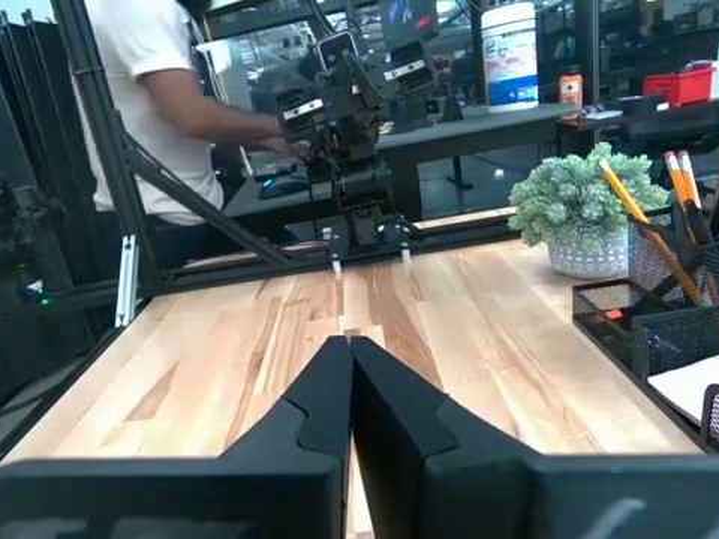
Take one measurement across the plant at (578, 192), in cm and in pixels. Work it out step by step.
Physical size ≈ 10.3 cm
Edge pixels: (553, 157), (609, 233)
Apparent size = √((609 - 553)² + (233 - 157)²) = 94 px
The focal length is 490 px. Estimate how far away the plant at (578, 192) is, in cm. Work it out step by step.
Depth = focal length × physical size / apparent size = 490 × 10.3 / 94 = 53.7 cm
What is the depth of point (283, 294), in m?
0.686
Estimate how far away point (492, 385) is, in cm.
40.2
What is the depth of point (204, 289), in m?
0.773
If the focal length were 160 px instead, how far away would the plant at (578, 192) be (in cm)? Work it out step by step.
Depth = focal length × physical size / apparent size = 160 × 10.3 / 94 = 17.5 cm
